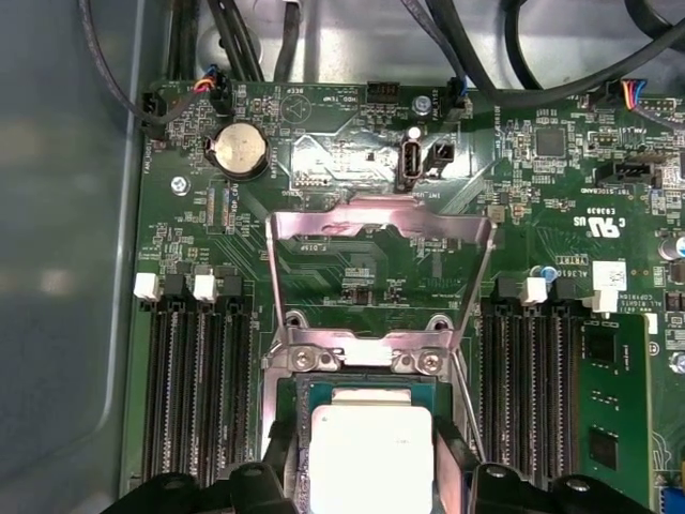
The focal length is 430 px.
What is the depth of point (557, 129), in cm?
16.9
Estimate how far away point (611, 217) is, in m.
0.166
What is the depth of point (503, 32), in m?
0.186
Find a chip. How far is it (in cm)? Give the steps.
Pixel: (550, 139)
Edges: (536, 142), (564, 142)
Apparent size = 564 - 536 = 28 px
True size: about 1.1 cm
Depth = focal length * true size / apparent size = 430 * 1.1 / 28 = 16.9 cm
